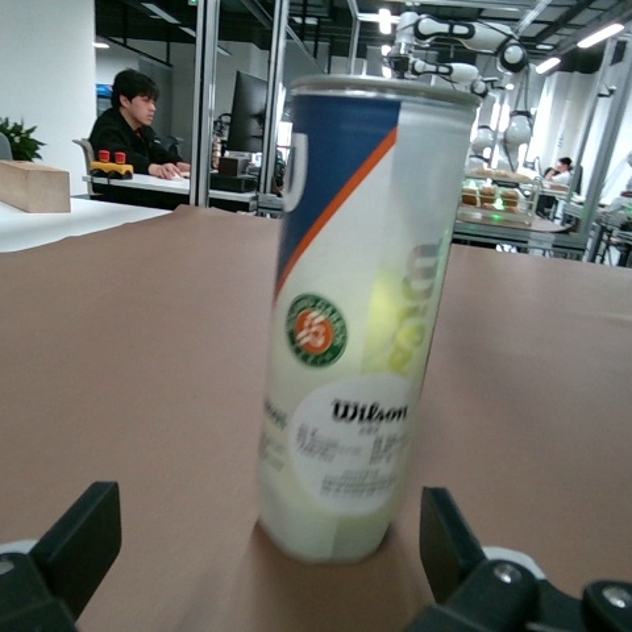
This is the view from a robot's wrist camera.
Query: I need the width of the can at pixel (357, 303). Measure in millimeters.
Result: About 67 mm across.
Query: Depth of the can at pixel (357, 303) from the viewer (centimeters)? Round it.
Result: The can at pixel (357, 303) sits about 19 cm away.
